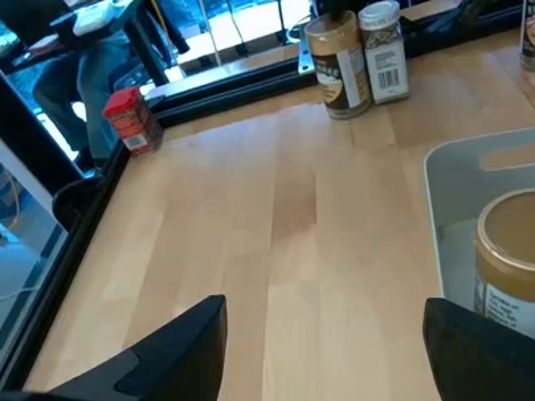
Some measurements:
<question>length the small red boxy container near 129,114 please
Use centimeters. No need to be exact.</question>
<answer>~9 cm</answer>
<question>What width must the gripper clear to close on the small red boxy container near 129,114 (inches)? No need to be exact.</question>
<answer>~2 in</answer>
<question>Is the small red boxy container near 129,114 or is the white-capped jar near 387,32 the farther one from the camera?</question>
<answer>the small red boxy container</answer>
